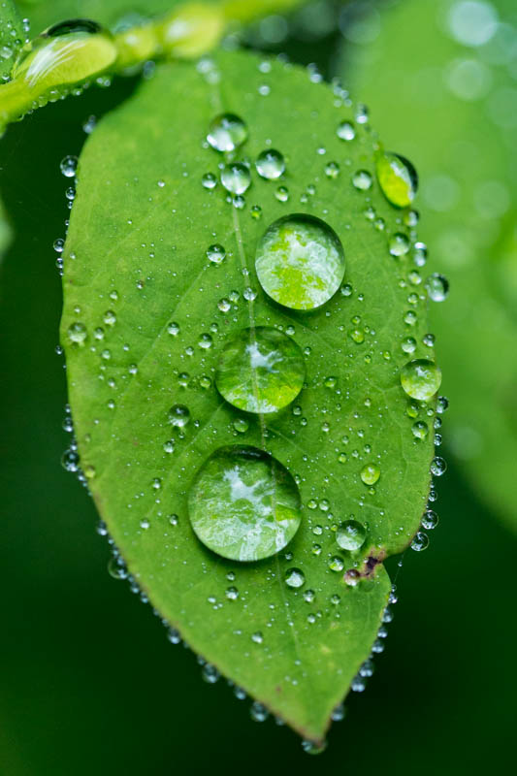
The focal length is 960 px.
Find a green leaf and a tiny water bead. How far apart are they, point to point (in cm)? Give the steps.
Green leaf: pixel (177, 368), depth ≈ 4.1 cm
Tiny water bead: pixel (243, 503), depth ≈ 4.2 cm
Gap across the image ≈ 0.6 cm
Depth gap = 4.2 - 4.1 = 0.1 cm
Total distance = √(gap across the image² + depth gap²) = √(0.6² + 0.1²) = 0.6 cm
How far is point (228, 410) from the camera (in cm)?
4.1
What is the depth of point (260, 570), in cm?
4.0
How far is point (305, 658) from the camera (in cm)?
3.9
